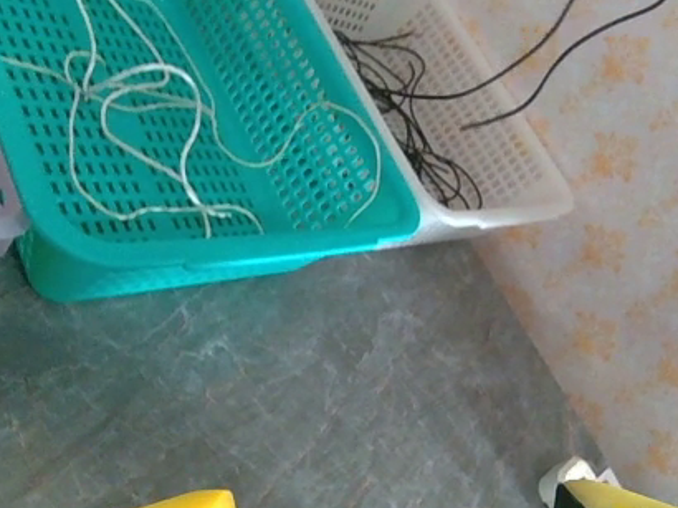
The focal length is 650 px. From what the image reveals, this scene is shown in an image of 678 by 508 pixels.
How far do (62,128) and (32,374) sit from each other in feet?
0.579

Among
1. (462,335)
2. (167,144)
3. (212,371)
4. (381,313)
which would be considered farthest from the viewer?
(462,335)

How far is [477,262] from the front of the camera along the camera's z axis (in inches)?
26.67

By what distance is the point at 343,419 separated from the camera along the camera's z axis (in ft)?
1.492

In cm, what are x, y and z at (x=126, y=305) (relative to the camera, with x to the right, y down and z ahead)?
(-12.8, 3.1, 40.3)

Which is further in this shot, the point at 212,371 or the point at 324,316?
the point at 324,316

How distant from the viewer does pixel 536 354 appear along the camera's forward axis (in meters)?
0.651

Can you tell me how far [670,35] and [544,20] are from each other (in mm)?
130

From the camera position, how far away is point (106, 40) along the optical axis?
517mm

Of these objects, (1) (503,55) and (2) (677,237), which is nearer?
(2) (677,237)

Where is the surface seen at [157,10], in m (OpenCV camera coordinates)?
(-0.150, -0.203, 0.561)

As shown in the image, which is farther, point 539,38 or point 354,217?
point 539,38

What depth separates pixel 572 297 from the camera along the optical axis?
685 millimetres

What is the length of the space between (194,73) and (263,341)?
0.798 ft

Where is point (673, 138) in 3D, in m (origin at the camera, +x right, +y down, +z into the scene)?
(0.320, -0.111, 0.600)

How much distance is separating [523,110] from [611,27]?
11.9 cm

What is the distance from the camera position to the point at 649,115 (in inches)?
24.07

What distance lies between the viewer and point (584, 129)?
0.656m

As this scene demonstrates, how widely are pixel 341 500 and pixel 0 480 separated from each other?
198mm

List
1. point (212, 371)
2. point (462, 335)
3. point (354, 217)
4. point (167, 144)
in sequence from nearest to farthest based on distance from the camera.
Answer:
point (212, 371), point (354, 217), point (167, 144), point (462, 335)

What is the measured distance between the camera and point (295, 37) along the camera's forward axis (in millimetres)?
517

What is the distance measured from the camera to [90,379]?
1.195 feet

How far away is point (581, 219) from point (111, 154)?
1.518 feet
